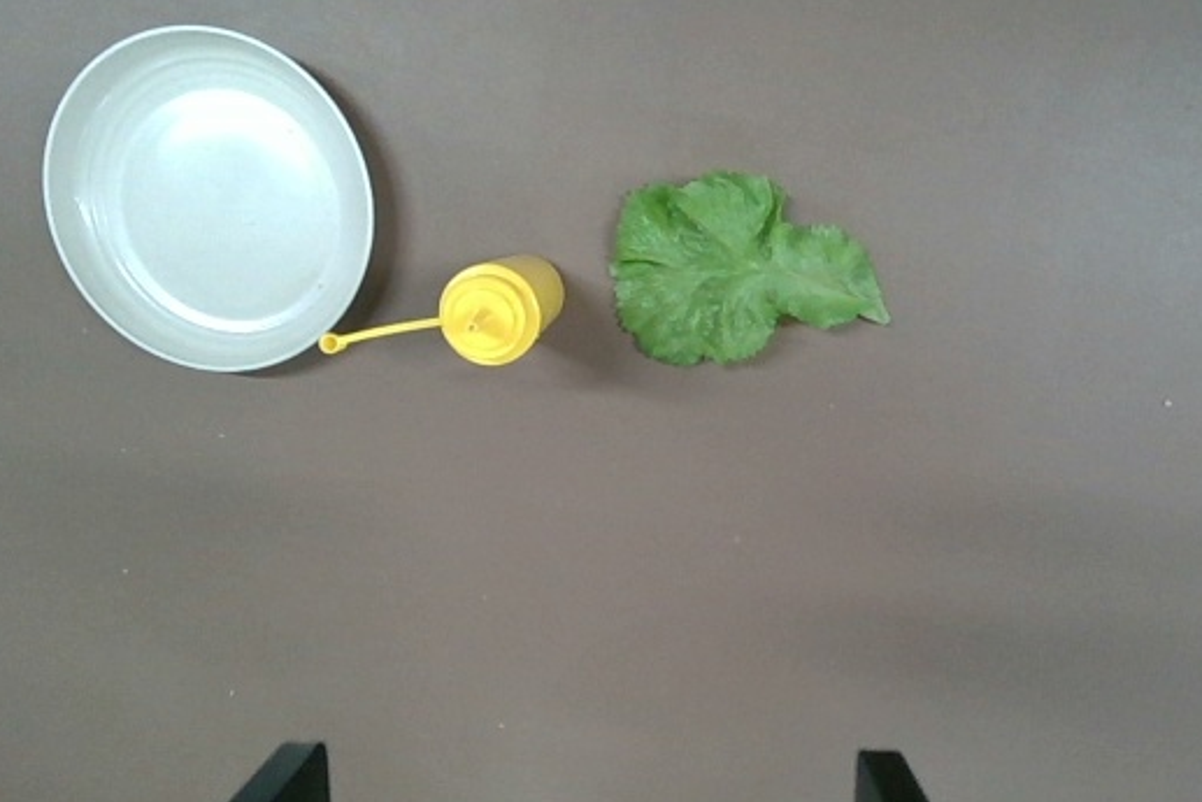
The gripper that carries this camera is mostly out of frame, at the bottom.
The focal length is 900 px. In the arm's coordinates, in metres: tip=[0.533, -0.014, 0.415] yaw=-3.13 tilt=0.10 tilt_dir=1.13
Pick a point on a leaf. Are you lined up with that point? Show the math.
Leaf: at (712, 266)
Spot straight below the gripper: (663, 404)
Offset right in the image ~ 0.031 m
Offset up in the image ~ 0.086 m
Image right, in the arm's axes = (cos(yaw), sin(yaw)) = (cos(-3.13), sin(-3.13)) = (-1.000, -0.012)
Image up, in the arm's axes = (-sin(yaw), cos(yaw)) = (0.012, -1.000)
Move = offset right * image right + offset up * image up = 0.031 * (-1.000, -0.012) + 0.086 * (0.012, -1.000) = (-0.030, -0.086) m
Goal = tip + move = (0.533, -0.014) + (-0.030, -0.086) = (0.503, -0.100) m
Length of the move = sqrt((-0.030)**2 + (-0.086)**2) = 0.091 m
Lined up (within 0.02 m)? 0.091 >= 0.02, so no
